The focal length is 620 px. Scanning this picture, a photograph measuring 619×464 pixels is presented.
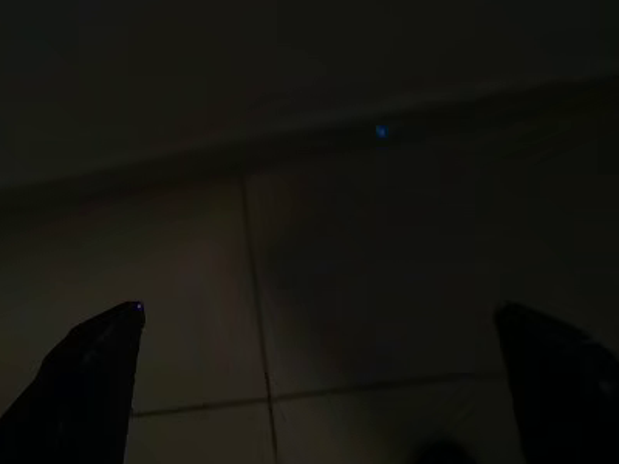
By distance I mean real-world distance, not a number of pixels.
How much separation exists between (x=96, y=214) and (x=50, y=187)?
0.217 ft

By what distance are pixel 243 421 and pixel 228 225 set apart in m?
0.218

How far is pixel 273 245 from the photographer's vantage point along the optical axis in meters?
0.690

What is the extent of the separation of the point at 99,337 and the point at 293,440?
580 mm

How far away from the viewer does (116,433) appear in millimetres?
91

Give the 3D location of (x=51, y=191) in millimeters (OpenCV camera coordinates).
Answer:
(-319, -51, 753)

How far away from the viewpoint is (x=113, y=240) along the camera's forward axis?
2.405ft

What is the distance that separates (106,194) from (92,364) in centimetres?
70.6

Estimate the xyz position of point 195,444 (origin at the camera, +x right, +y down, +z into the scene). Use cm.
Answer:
(-12.1, 22.7, 64.9)

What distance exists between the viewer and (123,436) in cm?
9.4

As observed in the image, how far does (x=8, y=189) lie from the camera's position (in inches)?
28.88

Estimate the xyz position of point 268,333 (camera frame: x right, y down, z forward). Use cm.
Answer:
(-4.5, 10.9, 66.5)

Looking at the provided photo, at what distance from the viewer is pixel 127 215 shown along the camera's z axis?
73.6cm

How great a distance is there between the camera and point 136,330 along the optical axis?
0.351 ft

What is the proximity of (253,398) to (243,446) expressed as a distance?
0.050 meters

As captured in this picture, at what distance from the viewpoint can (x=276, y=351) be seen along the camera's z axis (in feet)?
2.157

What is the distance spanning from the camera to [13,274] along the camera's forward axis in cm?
75.2
